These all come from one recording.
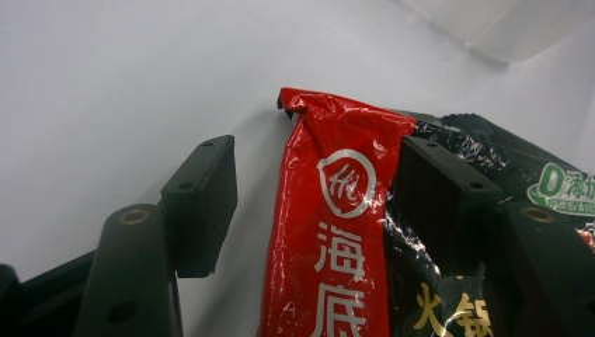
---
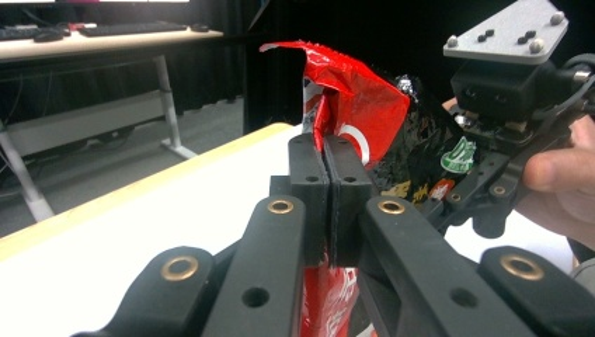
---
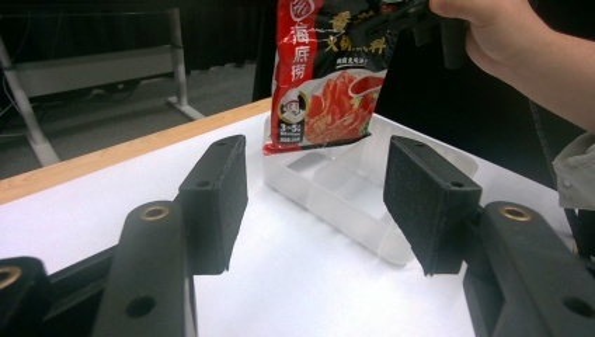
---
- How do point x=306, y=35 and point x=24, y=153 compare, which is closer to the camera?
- Point x=306, y=35.
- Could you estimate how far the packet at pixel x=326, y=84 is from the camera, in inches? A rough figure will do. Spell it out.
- Fourteen inches.
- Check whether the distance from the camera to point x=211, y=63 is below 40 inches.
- No.
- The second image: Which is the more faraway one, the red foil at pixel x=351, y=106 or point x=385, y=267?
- The red foil at pixel x=351, y=106.
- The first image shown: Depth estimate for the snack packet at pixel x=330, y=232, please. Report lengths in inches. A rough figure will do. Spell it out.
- Four inches.
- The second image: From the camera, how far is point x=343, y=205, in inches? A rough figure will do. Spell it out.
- Three inches.
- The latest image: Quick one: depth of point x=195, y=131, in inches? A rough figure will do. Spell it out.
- Twenty-one inches.
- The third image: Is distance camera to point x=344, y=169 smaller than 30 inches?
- Yes.
